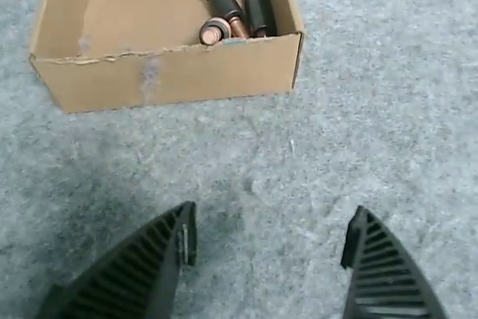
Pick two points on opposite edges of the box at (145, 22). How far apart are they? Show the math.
True size ≈ 15.0 cm
Endpoints: (36, 22), (302, 22)
Apparent size = 302 - 36 = 266 px
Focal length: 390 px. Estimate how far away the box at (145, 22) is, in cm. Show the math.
Depth = focal length · true size / apparent size = 390 · 15.0 / 266 = 22.0 cm
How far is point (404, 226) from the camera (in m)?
0.20
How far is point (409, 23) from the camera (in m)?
0.28
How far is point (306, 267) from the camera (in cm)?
19.1
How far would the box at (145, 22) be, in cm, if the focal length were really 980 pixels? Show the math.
Depth = focal length · true size / apparent size = 980 · 15.0 / 266 = 55.3 cm
